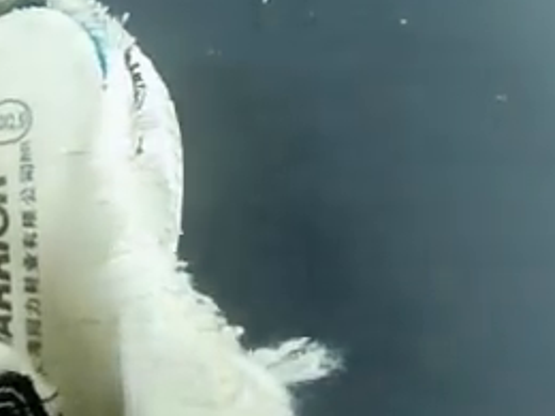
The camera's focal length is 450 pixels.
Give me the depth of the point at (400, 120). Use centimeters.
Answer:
About 14.7 cm
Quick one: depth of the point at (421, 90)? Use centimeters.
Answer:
About 15.2 cm
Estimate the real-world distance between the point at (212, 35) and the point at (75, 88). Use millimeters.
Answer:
About 61 mm
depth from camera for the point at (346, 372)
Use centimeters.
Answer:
About 12.8 cm
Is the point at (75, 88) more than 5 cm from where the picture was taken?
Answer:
Yep
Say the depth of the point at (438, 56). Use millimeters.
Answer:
About 157 mm
